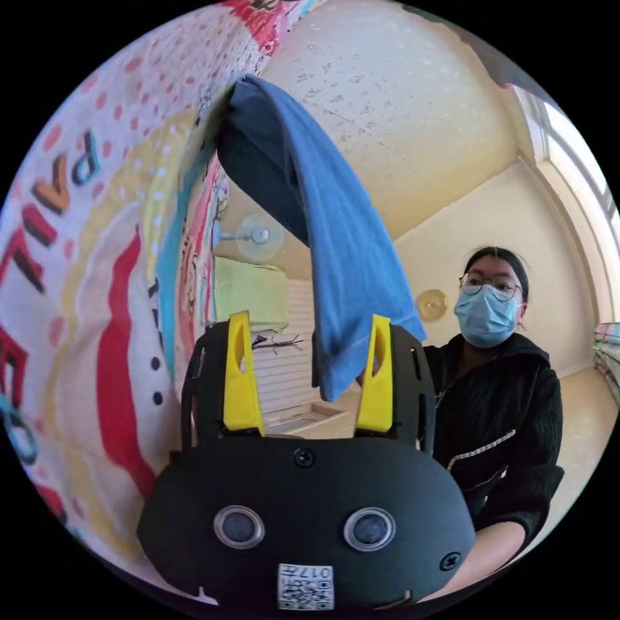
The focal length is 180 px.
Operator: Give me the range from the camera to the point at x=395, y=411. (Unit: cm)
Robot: 6.4 centimeters.
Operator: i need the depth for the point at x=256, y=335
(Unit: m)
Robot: 2.246 meters.
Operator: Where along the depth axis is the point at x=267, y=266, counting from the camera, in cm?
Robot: 237.8 centimeters.
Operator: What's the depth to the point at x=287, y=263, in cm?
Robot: 239.9 centimeters.
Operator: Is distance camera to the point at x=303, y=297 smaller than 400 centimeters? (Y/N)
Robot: Y.
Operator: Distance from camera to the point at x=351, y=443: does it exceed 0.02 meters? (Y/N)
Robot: Y.
